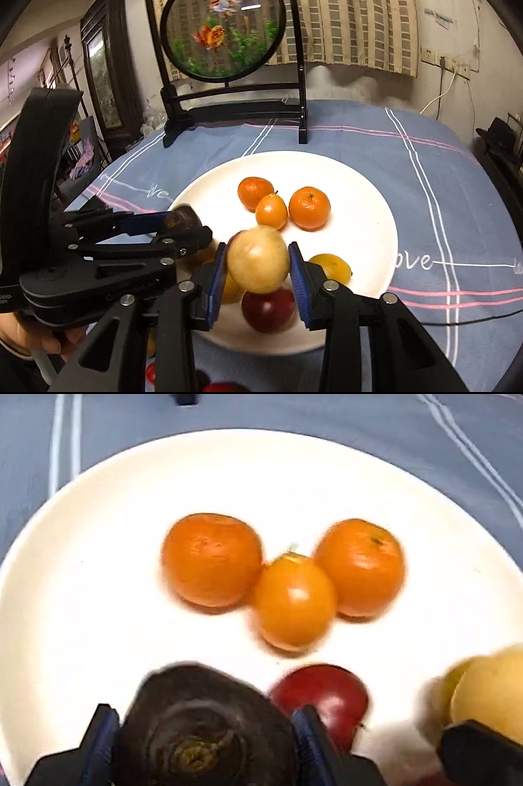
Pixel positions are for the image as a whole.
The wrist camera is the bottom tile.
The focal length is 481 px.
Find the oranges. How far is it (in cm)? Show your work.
Pixel: (286, 574)
Edges: (261, 639), (322, 569)
Apparent size = sqrt((322 - 261)**2 + (639 - 569)**2) = 93 px
Real size ~ 3.7 cm
Depth = focal length * real size / apparent size = 481 * 3.7 / 93 = 19.1 cm
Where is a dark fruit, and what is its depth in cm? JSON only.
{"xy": [204, 761], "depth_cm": 9.8}
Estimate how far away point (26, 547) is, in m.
0.187
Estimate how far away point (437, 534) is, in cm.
24.1
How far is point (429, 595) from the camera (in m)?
0.231
